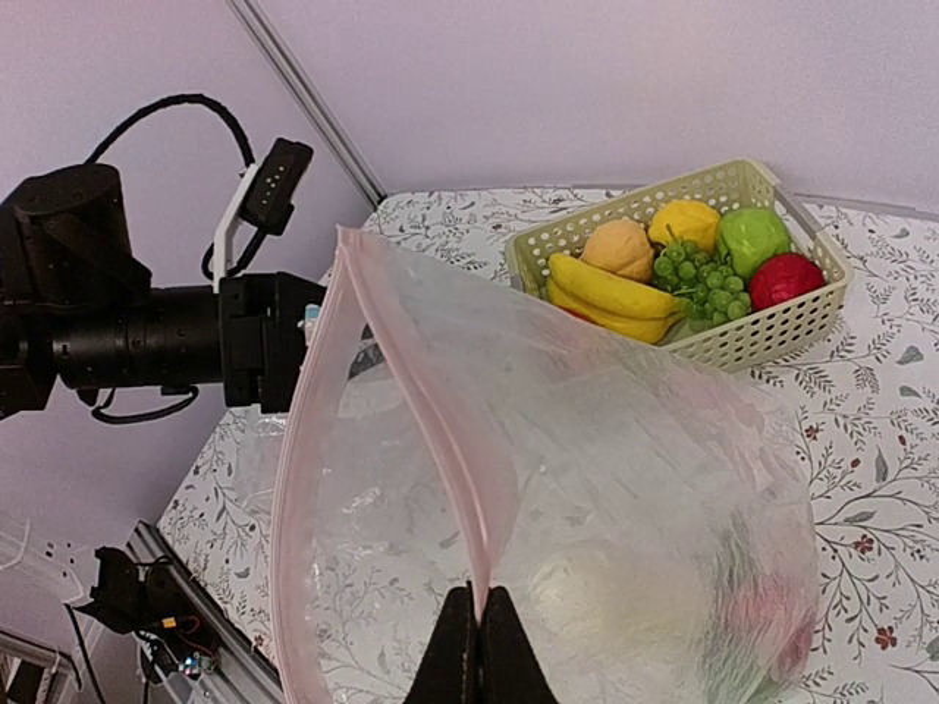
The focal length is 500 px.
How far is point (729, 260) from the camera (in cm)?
43.5
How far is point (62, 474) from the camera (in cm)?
54.3
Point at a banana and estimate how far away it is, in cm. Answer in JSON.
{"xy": [621, 297], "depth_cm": 43.7}
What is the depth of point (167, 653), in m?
0.47
